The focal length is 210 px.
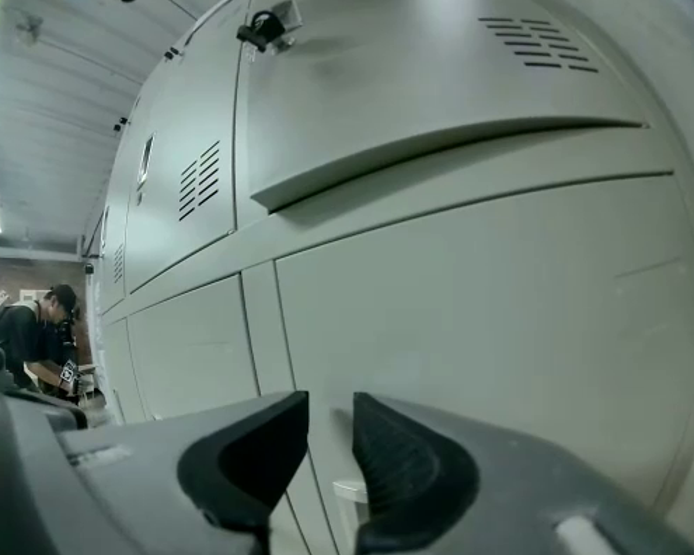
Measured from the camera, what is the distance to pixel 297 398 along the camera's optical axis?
0.307 feet

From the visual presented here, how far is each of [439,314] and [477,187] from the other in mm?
63

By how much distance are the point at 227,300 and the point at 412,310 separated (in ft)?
0.414

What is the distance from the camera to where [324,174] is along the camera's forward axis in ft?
0.353

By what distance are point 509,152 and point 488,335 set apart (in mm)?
90

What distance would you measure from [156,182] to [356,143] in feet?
0.947

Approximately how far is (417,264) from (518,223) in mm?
52

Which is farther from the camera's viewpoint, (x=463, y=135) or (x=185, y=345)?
(x=185, y=345)

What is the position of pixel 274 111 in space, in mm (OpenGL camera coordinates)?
(-47, 113, -118)

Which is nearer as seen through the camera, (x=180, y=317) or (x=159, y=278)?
(x=180, y=317)

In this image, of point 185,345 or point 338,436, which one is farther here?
point 185,345

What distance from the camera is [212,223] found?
0.501ft

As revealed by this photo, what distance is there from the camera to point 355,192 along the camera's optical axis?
0.364 feet

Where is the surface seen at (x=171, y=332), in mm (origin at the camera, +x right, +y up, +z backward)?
(-179, -56, -172)

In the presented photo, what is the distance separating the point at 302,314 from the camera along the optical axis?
4.66 inches

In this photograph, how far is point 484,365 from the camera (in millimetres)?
85

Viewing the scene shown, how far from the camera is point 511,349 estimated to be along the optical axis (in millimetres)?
81

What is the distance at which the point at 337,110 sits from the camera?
0.103 metres

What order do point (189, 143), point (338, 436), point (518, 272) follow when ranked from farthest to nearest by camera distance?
point (189, 143), point (338, 436), point (518, 272)

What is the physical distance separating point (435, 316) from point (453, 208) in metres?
0.052

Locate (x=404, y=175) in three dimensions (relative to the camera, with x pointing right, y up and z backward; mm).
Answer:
(30, 52, -102)

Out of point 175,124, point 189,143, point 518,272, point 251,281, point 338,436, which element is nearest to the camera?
point 518,272

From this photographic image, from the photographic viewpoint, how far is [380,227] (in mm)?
106
